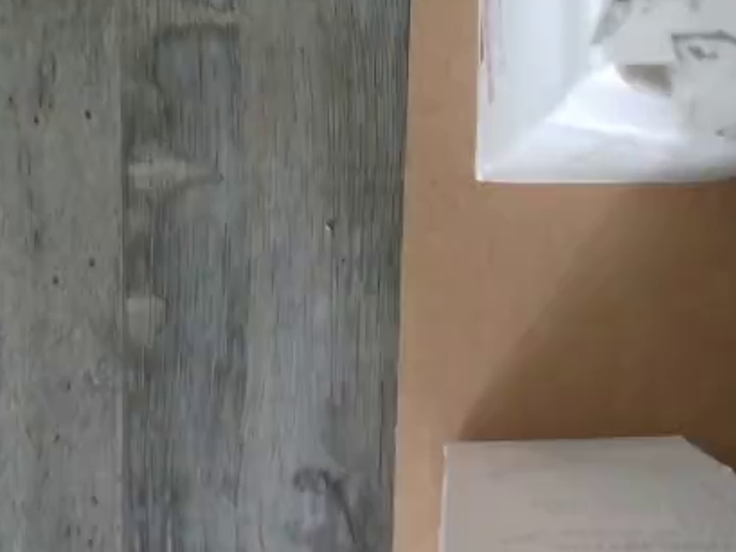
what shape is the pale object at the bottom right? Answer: it looks boxy, with straight edges and a flat face.
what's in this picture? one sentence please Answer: a weathered grey wood-look surface next to a flat tan board, with a shiny white dish-like object in the upper right and a pale boxy object in the lower right.
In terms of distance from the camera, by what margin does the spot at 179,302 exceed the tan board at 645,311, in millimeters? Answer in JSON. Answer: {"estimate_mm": 75}
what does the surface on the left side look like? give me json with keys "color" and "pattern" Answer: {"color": "grey", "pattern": "wood grain"}
